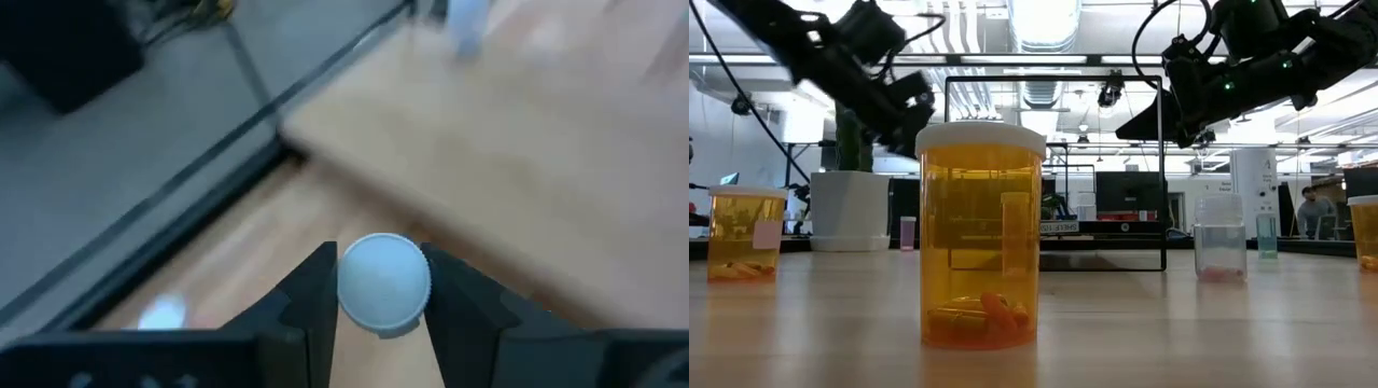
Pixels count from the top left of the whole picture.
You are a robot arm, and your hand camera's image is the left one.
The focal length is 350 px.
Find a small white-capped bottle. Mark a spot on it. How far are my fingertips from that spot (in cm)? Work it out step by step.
Where the fingertips would meet: pixel (379, 259), depth ≈ 11.0 cm
Small white-capped bottle: pixel (382, 282), depth ≈ 9.4 cm
Ahead = object depth - fingertip depth = 9.4 - 11.0 = -1.6 cm
Right of the fingertips ≈ -0.1 cm
Down from the fingertips ≈ 0.4 cm
Distance = √(ahead² + right² + down²) = √((-1.6)² + (-0.1)² + 0.4²) = 1.7 cm
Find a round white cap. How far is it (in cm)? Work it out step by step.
Location: (382, 259)
Edge pixels: (383, 233), (383, 338)
Span in pixels = 338 - 233 = 105 px
True span ≈ 2.9 cm
Depth = focal length · true span / span in pixels = 350 · 2.9 / 105 = 9.7 cm
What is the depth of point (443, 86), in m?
0.299
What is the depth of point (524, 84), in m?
0.285
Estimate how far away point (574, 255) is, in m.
0.191
